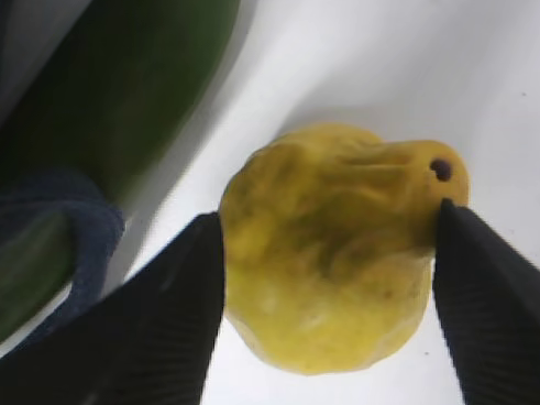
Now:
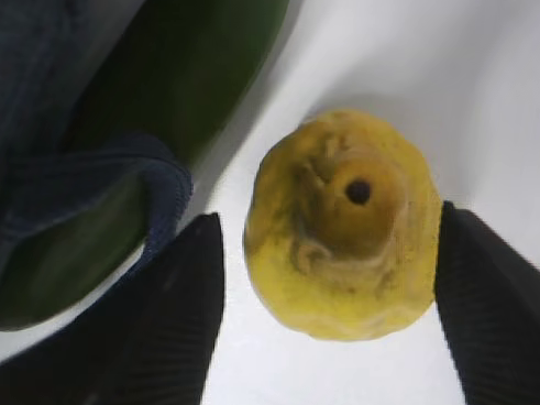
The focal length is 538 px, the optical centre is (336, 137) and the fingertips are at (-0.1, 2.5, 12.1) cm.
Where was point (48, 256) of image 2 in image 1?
out of view
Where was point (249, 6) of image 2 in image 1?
[191, 27]
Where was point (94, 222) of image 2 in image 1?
[14, 262]
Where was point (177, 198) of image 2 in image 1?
[107, 235]
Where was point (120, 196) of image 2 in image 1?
[45, 231]
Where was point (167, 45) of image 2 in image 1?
[100, 68]
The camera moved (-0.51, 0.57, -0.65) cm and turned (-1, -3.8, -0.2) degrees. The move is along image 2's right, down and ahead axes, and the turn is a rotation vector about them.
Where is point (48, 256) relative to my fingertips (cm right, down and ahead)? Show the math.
In image 1: out of view, so can't triangulate
Estimated depth ≈ 16.8 cm
Right of the camera = (x - centre x) · depth / focal length = (48 - 336) · 16.8 / 538 = -9.0 cm
Down from the camera = (y - centre y) · depth / focal length = (256 - 137) · 16.8 / 538 = 3.7 cm
Offset = (right, down, depth) - fingertips = (-9.0, 3.7, 16.8) - (-0.1, 2.5, 12.1) = (-8.9, 1.2, 4.7) cm
Between the fingers? no
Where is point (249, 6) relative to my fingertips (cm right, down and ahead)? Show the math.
In image 1: (191, 27)
Lens distortion: small
With the camera's turn undone = (191, 27) rotated by (1, 3.8, 0.2) degrees = (229, 19)
Shift in x = 229 - 249 = -20 px
Pixels from centre = 229 - 336 = -107 px
Depth = (focal length · move right - pixels from centre · move ahead) / shift = (538 · (-0.51) - (-107) · (-0.65)) / (-20) = (-274.38 - 69.55) / (-20) = -343.93 / (-20) = 17.2 cm
Right of the camera = (x - centre x) · depth / focal length = (249 - 336) · 17.2 / 538 = -2.8 cm
Down from the camera = (y - centre y) · depth / focal length = (6 - 137) · 17.2 / 538 = -4.2 cm
Offset = (right, down, depth) - fingertips = (-2.8, -4.2, 17.2) - (-0.1, 2.5, 12.1) = (-2.7, -6.7, 5.1) cm
Between the fingers? no
